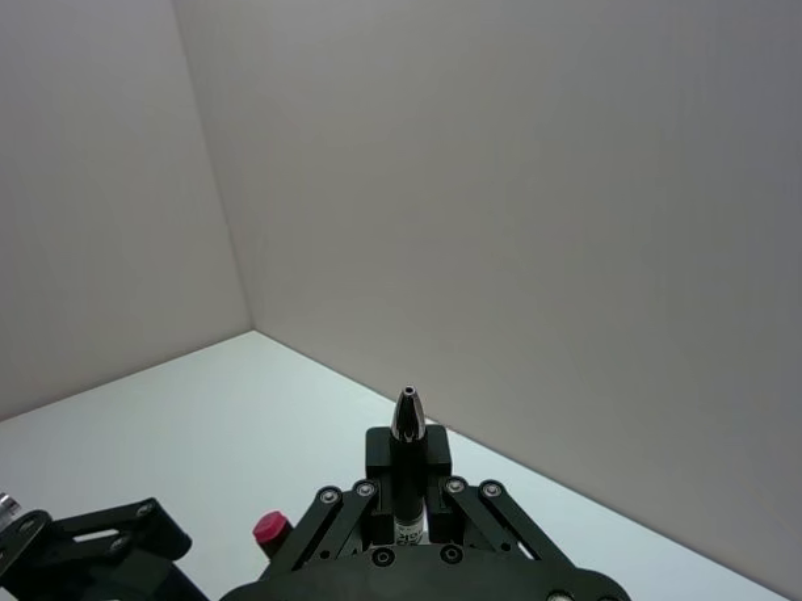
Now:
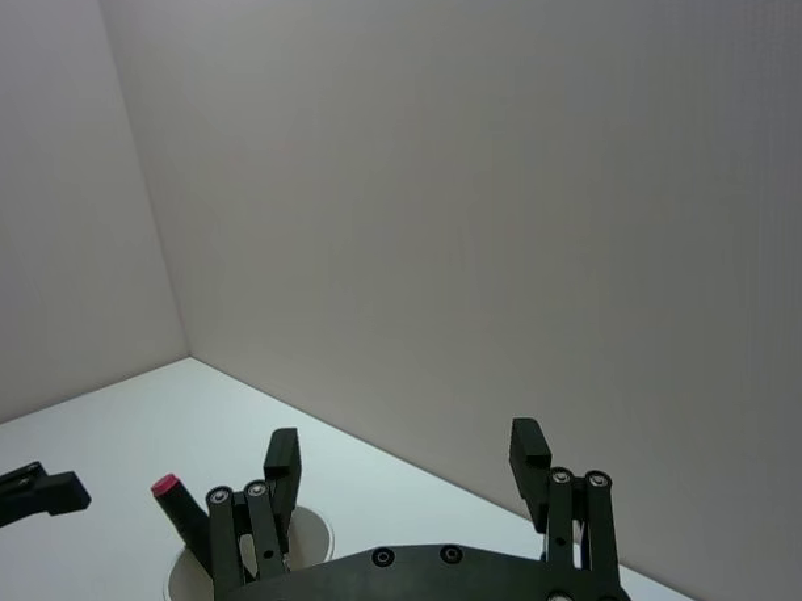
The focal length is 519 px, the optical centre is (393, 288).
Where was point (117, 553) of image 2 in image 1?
[201, 546]
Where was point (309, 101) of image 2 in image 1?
[405, 47]
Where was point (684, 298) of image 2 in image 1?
out of view
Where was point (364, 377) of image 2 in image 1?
[458, 361]
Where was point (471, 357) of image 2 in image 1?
[604, 347]
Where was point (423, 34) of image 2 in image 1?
out of view
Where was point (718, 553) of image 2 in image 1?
out of view
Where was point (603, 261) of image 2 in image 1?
out of view
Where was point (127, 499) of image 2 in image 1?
[206, 485]
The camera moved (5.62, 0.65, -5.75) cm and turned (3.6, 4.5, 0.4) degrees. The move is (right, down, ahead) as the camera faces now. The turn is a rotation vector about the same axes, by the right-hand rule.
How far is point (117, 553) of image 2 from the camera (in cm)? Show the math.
Same point in image 1: (201, 546)
Lens distortion: small
Without the rotation = (201, 546) rotated by (-3.6, -4.5, -0.4) degrees = (147, 599)
Parallax in y = 599 - 553 = 46 px
Pixels from centre = 599 - 288 = 311 px
Depth = (focal length · move down - pixels from centre · move ahead) / parallax = (519 · 0.65 - 311 · (-5.75)) / 46 = (337.35 - (-1788.25)) / 46 = 2125.6 / 46 = 46.2 cm
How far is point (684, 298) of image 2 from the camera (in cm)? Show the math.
Same point in image 1: out of view, so can't triangulate
Depth ≈ 29.6 cm
